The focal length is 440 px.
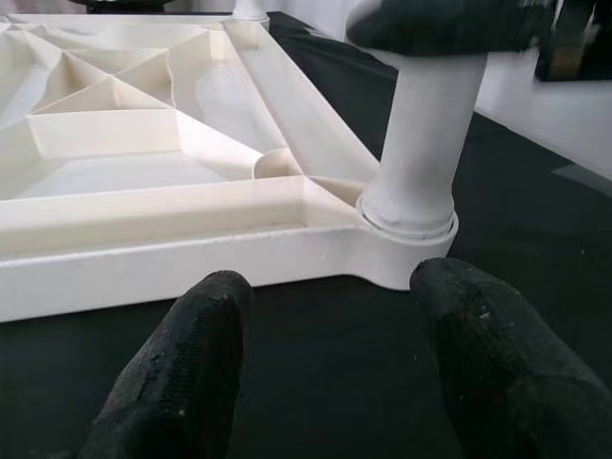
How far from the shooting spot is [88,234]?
0.723 ft

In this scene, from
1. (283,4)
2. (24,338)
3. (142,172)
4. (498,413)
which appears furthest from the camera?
(283,4)

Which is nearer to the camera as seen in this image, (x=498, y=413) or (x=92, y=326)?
(x=498, y=413)

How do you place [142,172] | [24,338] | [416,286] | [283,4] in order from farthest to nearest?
[283,4]
[142,172]
[24,338]
[416,286]

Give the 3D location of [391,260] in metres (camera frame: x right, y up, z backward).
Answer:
(0.044, -0.016, -0.225)

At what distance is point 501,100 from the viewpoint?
18.52 inches

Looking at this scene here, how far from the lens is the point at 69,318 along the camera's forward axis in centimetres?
19.8

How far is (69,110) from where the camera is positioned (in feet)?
1.008

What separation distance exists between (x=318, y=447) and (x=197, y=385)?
0.113 m

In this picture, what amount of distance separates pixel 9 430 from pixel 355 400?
131 millimetres

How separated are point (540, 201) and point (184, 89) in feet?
1.016

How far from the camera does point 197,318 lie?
74 millimetres

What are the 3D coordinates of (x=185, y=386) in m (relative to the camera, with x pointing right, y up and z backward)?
(-0.018, -0.023, -0.062)

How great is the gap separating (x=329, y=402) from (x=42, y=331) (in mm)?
131

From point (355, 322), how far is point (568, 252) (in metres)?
0.155

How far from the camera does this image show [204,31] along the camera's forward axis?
0.464 meters

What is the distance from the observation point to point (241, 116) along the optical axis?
14.05 inches

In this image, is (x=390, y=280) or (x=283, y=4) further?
(x=283, y=4)

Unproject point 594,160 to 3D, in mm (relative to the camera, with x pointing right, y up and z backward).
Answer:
(268, 64, -402)

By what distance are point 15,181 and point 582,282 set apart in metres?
0.340

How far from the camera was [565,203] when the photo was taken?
0.322m

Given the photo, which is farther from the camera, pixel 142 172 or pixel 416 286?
pixel 142 172

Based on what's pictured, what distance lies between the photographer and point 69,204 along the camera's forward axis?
21.7 centimetres
